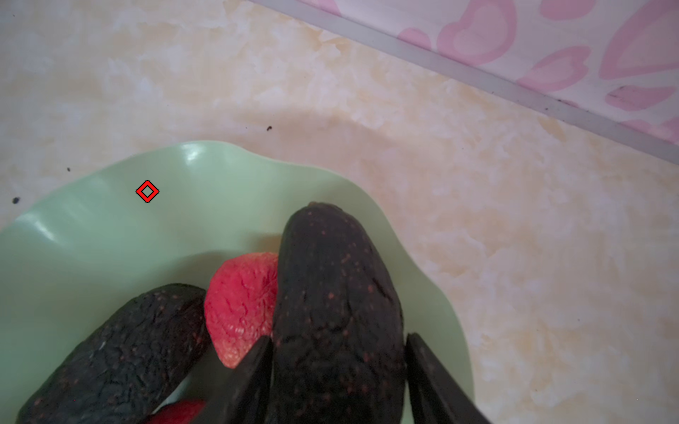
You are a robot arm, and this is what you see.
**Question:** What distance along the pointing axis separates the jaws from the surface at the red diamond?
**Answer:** 42 millimetres

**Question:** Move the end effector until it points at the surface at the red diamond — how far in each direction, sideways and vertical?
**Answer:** 87 millimetres to the left, 46 millimetres up

